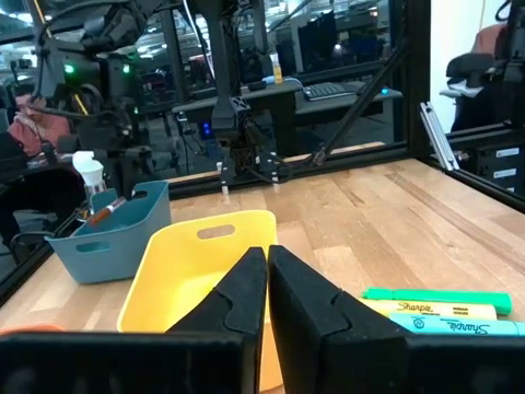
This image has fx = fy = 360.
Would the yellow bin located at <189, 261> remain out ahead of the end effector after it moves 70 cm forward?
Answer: no
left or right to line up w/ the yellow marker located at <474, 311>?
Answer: right
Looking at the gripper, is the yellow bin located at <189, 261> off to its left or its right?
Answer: left
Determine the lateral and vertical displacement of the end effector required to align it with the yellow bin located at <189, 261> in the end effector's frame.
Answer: 6.8 cm left / 16.6 cm down
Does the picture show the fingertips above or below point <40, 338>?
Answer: above
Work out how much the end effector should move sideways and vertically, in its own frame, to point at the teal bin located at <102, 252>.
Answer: 18.5 cm left / 16.6 cm down
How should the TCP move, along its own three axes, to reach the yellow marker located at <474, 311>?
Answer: 19.7 cm right / 13.9 cm down / 15.7 cm forward
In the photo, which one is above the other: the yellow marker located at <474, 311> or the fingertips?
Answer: the fingertips
